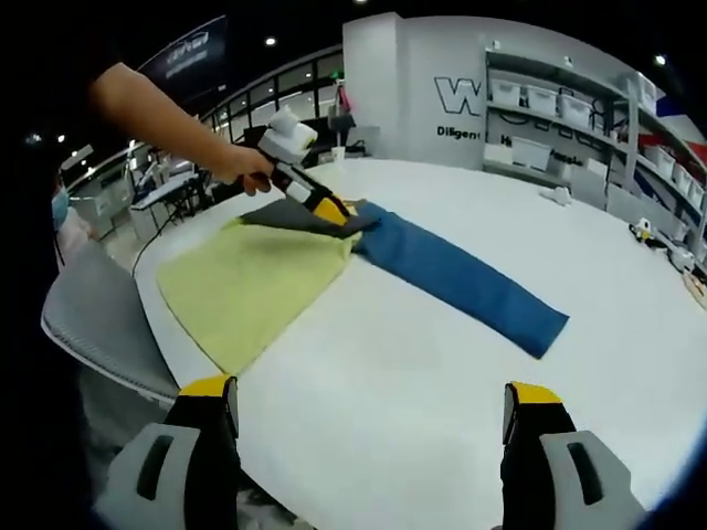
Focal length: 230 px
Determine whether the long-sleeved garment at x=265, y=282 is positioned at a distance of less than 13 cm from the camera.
no
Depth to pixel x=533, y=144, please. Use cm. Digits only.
149.2
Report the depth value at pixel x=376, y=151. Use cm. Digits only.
221.5
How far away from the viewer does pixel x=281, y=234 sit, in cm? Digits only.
41.3
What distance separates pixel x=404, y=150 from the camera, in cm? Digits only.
245.6
